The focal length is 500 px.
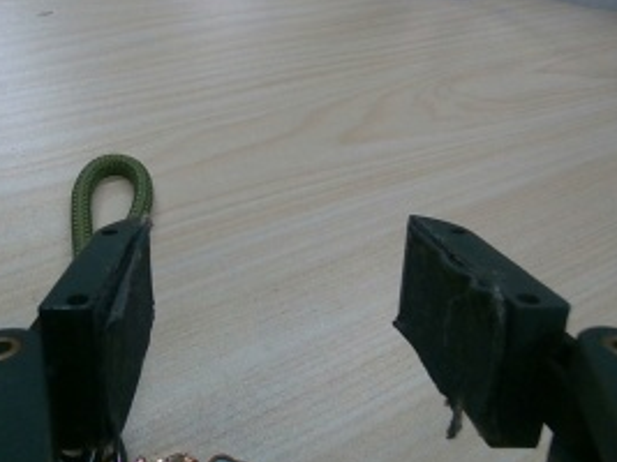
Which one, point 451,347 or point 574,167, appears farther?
point 574,167

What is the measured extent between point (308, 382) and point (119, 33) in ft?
0.675

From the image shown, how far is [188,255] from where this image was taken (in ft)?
0.549

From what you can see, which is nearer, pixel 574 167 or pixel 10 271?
pixel 10 271

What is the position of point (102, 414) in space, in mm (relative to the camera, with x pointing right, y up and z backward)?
(-29, -26, -69)

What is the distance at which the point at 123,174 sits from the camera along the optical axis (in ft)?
0.604

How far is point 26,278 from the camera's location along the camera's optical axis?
0.482ft

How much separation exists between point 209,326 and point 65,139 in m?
0.102

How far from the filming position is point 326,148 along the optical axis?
0.222 metres

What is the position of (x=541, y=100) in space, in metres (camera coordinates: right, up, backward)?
(0.126, 0.072, -0.291)

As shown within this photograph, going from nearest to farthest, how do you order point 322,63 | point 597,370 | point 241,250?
point 597,370 → point 241,250 → point 322,63

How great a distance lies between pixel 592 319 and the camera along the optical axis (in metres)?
0.190

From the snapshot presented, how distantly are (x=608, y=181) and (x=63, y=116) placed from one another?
0.247 meters

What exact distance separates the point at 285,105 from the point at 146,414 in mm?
156

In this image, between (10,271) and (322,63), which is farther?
(322,63)

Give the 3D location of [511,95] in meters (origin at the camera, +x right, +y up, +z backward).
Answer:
(0.109, 0.074, -0.287)

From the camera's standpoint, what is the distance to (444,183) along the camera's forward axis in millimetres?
223

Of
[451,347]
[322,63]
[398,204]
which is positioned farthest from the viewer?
[322,63]

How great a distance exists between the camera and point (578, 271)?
0.673 ft

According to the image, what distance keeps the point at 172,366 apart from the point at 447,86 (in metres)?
0.214

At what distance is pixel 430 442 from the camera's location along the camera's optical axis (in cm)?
14.5

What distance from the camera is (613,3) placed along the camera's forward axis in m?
0.408

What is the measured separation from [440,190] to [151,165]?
0.120 meters
